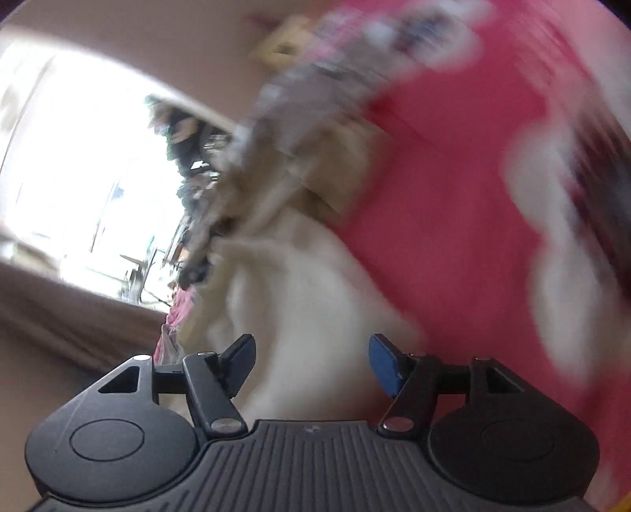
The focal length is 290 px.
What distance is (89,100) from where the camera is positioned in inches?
79.95

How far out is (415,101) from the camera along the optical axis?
28.2cm

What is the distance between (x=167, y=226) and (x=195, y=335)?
294.6cm

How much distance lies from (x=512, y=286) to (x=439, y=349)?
63mm

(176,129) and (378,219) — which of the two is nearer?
(378,219)

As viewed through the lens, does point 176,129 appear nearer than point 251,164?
No

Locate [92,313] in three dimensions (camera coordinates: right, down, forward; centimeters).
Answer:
(-129.6, 25.2, 135.8)

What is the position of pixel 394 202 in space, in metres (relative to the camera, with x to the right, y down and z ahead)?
(0.074, -0.063, 0.261)

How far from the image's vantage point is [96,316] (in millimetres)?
1376

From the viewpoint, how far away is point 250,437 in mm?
52

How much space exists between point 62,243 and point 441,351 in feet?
9.918

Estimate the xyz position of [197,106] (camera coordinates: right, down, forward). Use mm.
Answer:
(-659, -922, 1386)

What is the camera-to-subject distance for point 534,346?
12.9 cm

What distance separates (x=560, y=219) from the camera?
134 mm

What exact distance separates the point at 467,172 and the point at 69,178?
3.499 meters

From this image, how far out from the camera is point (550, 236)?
5.47 inches

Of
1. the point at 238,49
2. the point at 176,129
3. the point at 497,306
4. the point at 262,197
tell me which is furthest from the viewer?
the point at 176,129

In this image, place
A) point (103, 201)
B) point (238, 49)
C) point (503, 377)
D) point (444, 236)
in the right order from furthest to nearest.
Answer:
point (103, 201) → point (238, 49) → point (444, 236) → point (503, 377)

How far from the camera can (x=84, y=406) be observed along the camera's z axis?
1.94 inches

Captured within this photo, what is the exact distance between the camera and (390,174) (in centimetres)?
27.8

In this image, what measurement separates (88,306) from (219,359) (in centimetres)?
179.4

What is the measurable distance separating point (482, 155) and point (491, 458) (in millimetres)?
228

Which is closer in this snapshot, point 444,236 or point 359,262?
point 444,236
